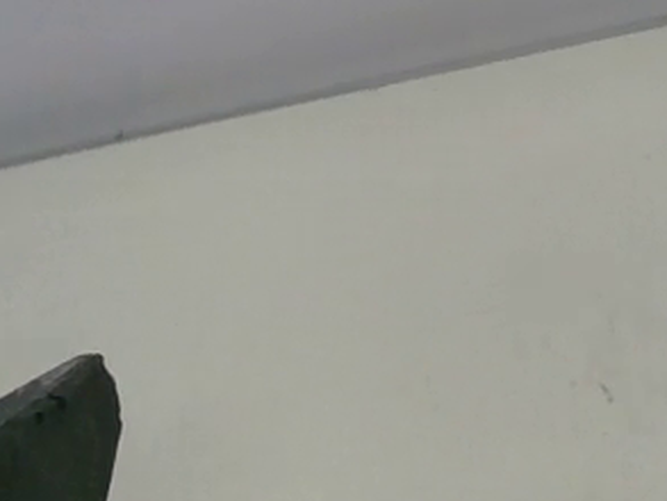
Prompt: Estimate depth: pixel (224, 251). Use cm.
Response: 61 centimetres

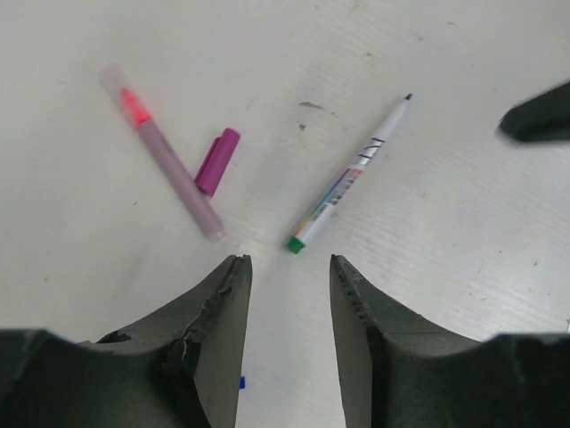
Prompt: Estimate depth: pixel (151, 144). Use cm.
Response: 23 centimetres

